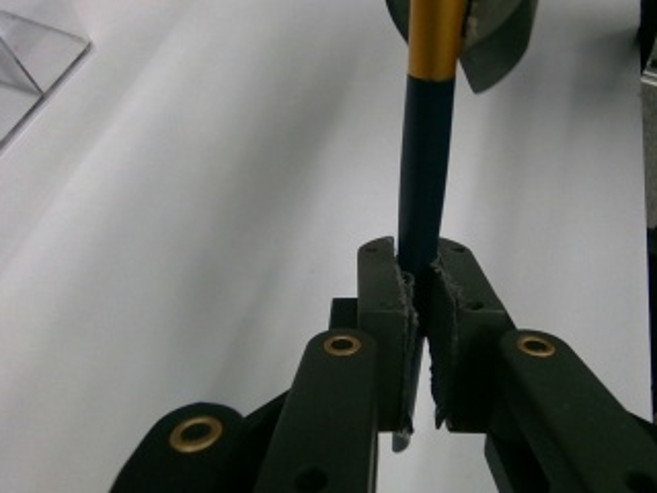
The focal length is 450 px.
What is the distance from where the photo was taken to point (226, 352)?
7.20 inches

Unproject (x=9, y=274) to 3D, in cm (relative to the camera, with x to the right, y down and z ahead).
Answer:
(-13.0, 1.1, 19.6)

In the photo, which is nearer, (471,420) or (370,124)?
(471,420)

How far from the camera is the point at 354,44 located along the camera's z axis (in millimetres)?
254

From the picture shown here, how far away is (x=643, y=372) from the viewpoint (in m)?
0.180

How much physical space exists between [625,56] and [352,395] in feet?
0.986

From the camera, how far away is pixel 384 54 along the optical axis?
0.252 m

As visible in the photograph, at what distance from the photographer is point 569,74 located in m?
0.250

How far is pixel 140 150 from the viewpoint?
0.222 meters

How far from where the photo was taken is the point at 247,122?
230mm

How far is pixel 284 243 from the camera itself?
0.203m

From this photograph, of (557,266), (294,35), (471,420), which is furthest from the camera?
(294,35)

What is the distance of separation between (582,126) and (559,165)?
1.29 inches

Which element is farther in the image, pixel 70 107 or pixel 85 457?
pixel 70 107

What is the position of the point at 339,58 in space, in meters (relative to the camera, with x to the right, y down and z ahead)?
(0.007, -0.105, 0.249)

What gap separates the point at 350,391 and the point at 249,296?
13.6 cm
